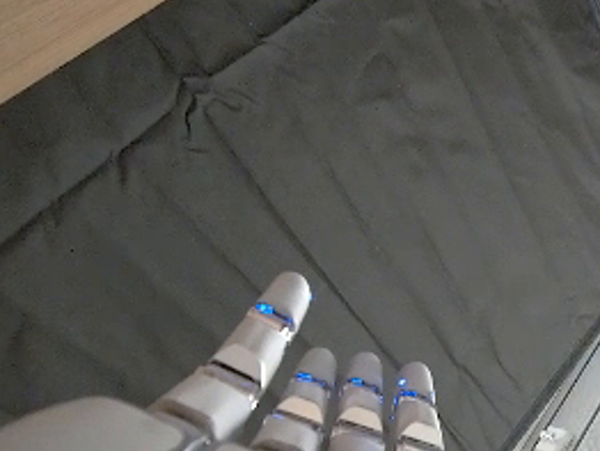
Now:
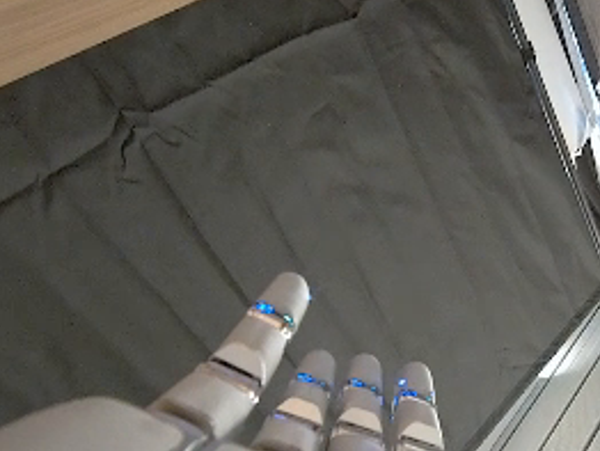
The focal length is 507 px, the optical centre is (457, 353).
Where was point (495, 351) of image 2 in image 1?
[562, 301]
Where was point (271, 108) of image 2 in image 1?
[325, 61]
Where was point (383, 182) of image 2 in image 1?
[441, 130]
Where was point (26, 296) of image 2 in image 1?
[112, 274]
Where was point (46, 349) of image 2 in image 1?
[135, 324]
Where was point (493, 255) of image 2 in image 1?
[556, 199]
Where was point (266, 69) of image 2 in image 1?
[318, 19]
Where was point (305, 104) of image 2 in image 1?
[359, 53]
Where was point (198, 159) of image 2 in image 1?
[258, 121]
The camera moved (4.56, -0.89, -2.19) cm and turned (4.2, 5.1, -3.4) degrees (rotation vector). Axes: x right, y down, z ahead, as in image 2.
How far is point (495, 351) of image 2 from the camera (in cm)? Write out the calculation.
Same point in image 1: (562, 301)
Lens distortion: small
Without the rotation = (562, 301) rotated by (-4.2, -5.1, 3.4) degrees = (517, 344)
Shift in x = 517 - 495 = 22 px
Pixels from centre = 517 - 457 = 60 px
Depth = (focal length * move right - pixels from centre * move ahead) / shift = (507 * 4.56 - 60 * (-2.19)) / 22 = (2311.92 - (-131.4)) / 22 = 2443.32 / 22 = 111.1 cm
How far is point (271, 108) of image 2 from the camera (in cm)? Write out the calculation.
Same point in image 1: (325, 61)
Lens distortion: small, but non-square pixels can throw off triangulation
Depth by eye ≈ 77.8 cm
